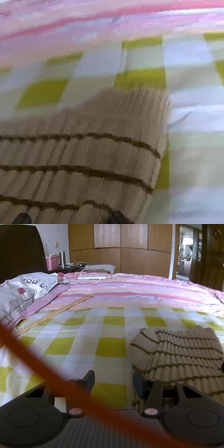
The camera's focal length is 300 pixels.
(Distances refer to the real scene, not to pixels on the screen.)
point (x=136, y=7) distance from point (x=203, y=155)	16.1 inches
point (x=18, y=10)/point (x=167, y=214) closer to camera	point (x=167, y=214)
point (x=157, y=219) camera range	6.8 inches
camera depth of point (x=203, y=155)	8.2 inches
